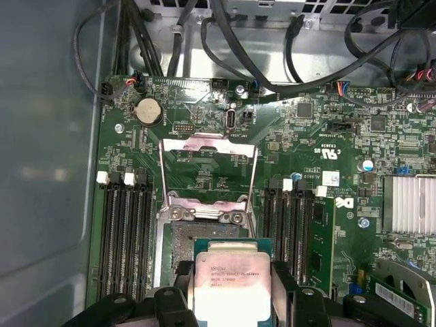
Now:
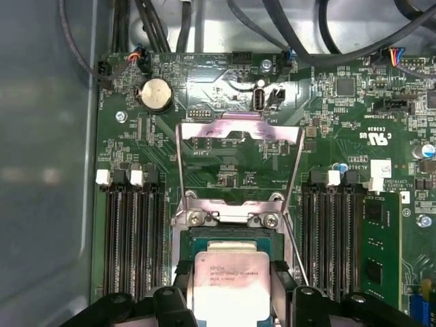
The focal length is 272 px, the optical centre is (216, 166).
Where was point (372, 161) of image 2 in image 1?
[323, 172]
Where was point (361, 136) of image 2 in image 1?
[315, 151]
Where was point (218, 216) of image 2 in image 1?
[194, 213]
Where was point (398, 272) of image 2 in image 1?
[330, 261]
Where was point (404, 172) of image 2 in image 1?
[349, 182]
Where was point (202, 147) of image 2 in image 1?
[184, 155]
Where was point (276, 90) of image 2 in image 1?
[245, 112]
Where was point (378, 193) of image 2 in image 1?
[321, 198]
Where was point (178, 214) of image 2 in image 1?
[162, 209]
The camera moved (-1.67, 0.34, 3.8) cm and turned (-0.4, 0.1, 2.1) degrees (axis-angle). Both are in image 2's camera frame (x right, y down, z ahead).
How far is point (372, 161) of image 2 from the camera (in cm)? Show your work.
Same point in image 1: (323, 172)
Lens distortion: small
Without the rotation = (323, 172) rotated by (0.4, -0.1, -2.1) degrees = (323, 166)
Parallax in x = 323 - 372 = -49 px
Pixels from centre = 323 - 216 = 107 px
Depth = (focal length * move right - pixels from centre * move ahead) / parallax = (272 * (-1.67) - 107 * 3.8) / (-49) = (-454.24 - 406.6) / (-49) = -860.84 / (-49) = 17.6 cm
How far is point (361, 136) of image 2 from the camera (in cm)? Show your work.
Same point in image 1: (315, 151)
Lens distortion: small
Without the rotation = (315, 151) rotated by (0.4, -0.1, -2.1) degrees = (314, 145)
Parallax in x = 314 - 361 = -47 px
Pixels from centre = 314 - 216 = 98 px
Depth = (focal length * move right - pixels from centre * move ahead) / parallax = (272 * (-1.67) - 98 * 3.8) / (-47) = (-454.24 - 372.4) / (-47) = -826.64 / (-47) = 17.6 cm
